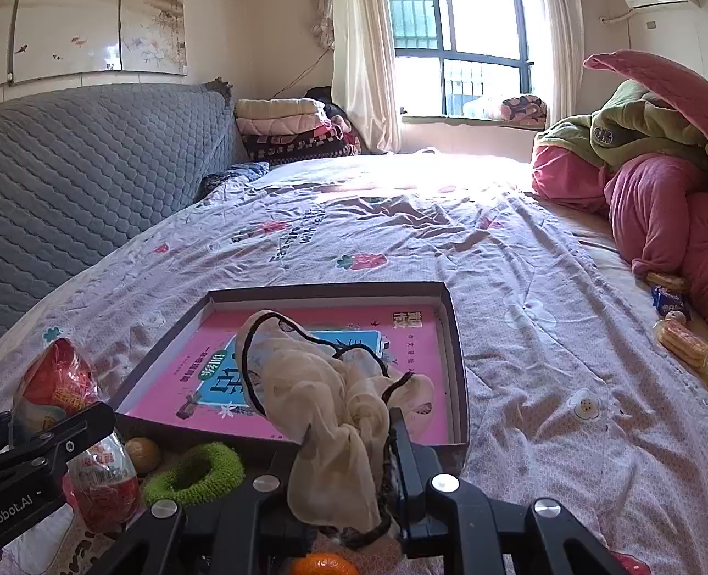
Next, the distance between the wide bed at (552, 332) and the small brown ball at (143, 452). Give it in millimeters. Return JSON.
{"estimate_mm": 412}
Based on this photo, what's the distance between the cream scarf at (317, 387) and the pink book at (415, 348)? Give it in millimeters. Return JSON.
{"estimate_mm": 227}
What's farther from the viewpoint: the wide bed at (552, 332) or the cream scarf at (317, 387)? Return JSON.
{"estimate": "wide bed"}
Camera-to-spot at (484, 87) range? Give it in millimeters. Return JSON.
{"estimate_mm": 2928}
